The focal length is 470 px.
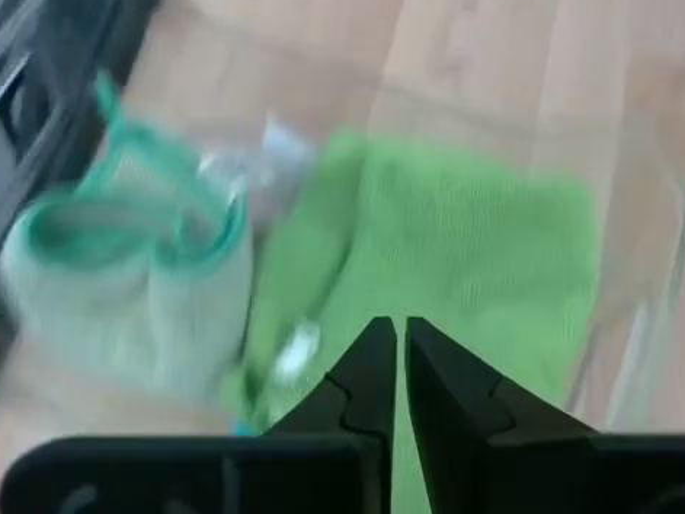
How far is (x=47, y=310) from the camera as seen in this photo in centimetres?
17.2

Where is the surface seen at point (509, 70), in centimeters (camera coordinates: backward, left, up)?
(-27.0, -9.7, 10.8)

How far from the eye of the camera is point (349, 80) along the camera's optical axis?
10.96 inches

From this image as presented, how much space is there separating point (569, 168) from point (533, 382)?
0.416 ft

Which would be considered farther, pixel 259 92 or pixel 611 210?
pixel 259 92

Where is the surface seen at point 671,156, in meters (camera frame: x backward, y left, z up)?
(-0.247, -0.178, 0.054)

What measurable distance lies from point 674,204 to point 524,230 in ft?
0.381

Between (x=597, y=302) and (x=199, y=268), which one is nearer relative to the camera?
(x=199, y=268)

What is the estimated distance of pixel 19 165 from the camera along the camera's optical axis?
0.916 feet

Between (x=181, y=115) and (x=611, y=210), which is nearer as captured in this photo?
(x=611, y=210)

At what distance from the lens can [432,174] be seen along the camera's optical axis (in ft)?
0.620

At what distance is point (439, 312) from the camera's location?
194mm

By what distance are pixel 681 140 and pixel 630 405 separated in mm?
146

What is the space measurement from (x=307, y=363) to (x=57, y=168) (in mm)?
196

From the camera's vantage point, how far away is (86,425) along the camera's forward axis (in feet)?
0.793

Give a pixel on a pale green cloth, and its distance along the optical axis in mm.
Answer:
(128,290), 171 mm

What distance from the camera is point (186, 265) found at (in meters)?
0.168

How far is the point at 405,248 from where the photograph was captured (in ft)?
0.638
